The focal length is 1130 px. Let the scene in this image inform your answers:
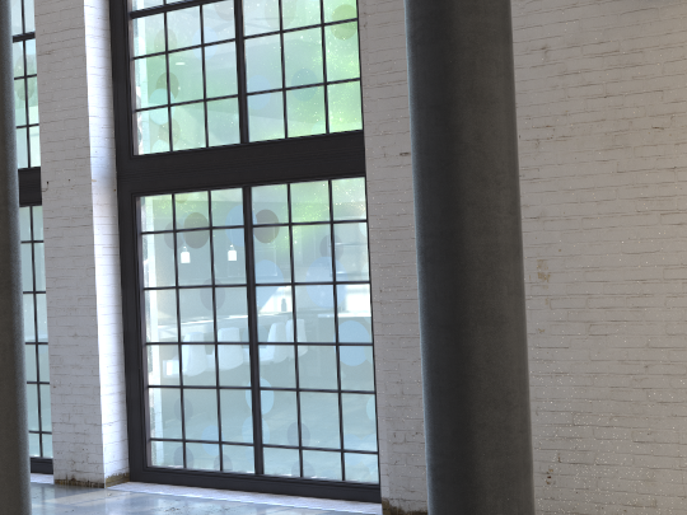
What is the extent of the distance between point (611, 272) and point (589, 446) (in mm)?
1016

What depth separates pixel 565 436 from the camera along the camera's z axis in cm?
654

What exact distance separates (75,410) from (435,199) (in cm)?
450

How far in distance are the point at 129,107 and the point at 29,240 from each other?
5.18ft

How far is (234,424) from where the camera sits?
8.35 m

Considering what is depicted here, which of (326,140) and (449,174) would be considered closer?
(449,174)

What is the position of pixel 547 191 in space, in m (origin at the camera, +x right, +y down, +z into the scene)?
(1.20, -0.39, 6.56)

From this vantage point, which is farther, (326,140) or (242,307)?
(242,307)

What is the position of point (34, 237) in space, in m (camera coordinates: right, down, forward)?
(-2.55, -0.17, 9.49)

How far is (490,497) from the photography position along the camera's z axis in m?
5.30

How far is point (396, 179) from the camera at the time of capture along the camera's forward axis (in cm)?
714

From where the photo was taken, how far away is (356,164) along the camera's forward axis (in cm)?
761

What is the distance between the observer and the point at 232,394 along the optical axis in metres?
8.36

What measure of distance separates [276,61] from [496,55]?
300cm

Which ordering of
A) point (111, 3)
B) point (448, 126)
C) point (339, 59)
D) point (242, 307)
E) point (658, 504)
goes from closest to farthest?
point (448, 126), point (658, 504), point (339, 59), point (242, 307), point (111, 3)

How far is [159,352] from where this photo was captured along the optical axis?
28.7 feet

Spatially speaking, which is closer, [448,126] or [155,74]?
[448,126]

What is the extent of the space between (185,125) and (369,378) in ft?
7.97

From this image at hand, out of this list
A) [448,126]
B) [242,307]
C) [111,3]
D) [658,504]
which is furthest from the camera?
[111,3]

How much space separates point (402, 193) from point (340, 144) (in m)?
0.79

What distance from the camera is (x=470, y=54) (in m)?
5.29

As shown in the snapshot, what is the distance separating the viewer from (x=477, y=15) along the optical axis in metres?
5.30

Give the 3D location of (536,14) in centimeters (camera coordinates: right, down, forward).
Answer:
(114, -143, 657)
